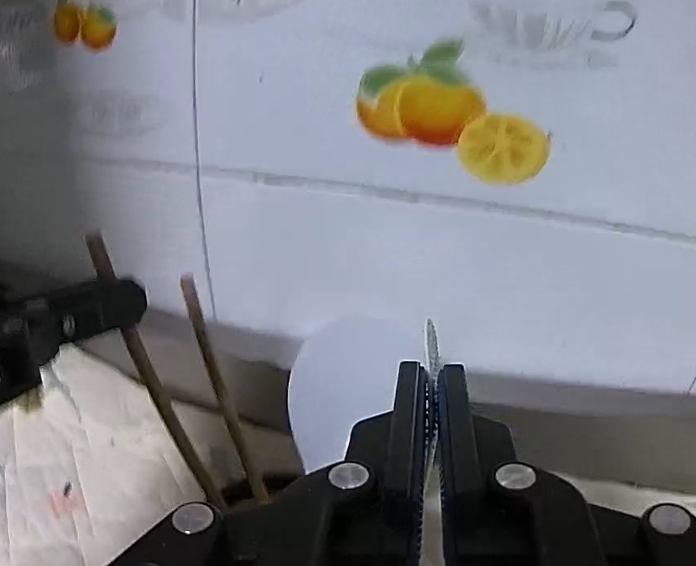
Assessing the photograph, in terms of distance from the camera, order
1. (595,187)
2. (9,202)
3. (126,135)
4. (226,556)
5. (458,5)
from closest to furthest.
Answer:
(226,556) < (458,5) < (595,187) < (126,135) < (9,202)

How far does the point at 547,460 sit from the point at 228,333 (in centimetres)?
22.8

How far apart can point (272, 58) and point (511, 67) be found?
4.84 inches

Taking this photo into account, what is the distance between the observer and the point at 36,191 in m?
0.346

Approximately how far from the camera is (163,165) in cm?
29.6

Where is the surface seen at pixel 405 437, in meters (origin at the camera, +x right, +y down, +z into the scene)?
(0.010, 0.030, 0.093)

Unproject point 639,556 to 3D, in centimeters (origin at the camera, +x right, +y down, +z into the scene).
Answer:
(4.2, 4.4, 5.9)

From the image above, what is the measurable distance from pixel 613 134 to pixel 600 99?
1.9 centimetres

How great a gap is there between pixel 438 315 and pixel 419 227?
0.188 ft

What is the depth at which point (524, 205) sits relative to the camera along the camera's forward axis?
244mm

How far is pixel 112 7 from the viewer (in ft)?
0.822

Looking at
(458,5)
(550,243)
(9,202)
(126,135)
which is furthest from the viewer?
(9,202)

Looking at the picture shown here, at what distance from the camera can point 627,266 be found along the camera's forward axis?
0.797 feet

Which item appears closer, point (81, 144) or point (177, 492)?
point (81, 144)

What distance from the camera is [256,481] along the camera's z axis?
242mm

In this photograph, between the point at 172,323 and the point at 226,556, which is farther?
the point at 172,323

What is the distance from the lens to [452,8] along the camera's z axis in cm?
20.5

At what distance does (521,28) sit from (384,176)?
104mm

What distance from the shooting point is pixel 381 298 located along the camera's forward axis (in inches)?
11.73

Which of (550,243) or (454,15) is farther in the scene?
(550,243)

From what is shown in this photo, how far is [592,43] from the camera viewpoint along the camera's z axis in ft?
0.632

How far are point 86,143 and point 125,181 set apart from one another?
4.3 centimetres

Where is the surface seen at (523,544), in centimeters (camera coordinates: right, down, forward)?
(2.6, 4.3, 6.8)
